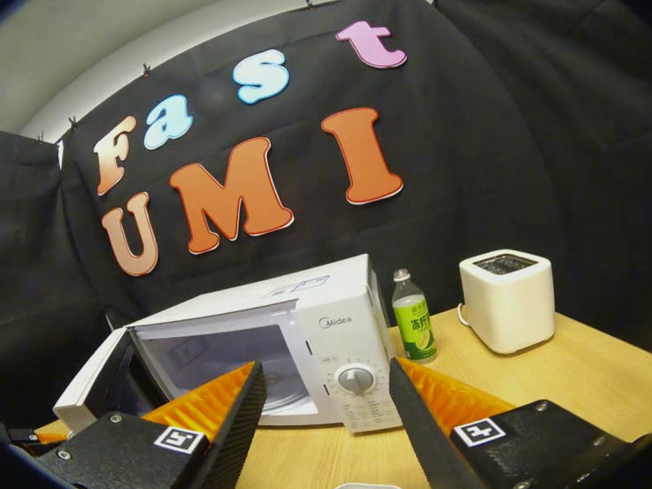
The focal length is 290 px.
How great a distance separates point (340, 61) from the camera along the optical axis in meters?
0.701

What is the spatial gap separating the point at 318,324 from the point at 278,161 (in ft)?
1.949

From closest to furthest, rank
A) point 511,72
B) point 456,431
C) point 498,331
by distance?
point 456,431 < point 498,331 < point 511,72

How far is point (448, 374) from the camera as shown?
0.406 metres

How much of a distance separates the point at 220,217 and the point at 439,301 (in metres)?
0.674

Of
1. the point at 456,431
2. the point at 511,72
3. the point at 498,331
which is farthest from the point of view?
the point at 511,72

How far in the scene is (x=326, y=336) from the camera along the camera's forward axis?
0.936 feet

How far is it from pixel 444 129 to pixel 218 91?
28.53 inches

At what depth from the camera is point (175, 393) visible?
40.0 cm

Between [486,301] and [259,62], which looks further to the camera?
[259,62]

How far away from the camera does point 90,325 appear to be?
722 mm

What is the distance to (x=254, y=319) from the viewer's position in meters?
0.329

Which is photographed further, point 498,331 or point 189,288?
point 189,288

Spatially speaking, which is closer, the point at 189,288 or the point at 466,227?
the point at 466,227

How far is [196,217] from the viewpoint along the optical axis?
30.85 inches

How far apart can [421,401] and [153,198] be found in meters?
0.972

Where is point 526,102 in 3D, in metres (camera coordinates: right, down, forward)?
(0.622, -0.489, 0.589)

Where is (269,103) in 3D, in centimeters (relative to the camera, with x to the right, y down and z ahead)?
(-16.8, -48.2, 73.5)

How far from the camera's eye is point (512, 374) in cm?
32.2

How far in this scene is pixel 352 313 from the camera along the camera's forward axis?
11.03 inches

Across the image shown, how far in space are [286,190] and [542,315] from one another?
0.679 m

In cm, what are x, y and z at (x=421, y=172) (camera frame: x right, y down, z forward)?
(25.6, -21.5, 69.8)

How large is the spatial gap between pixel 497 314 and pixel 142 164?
1.110m
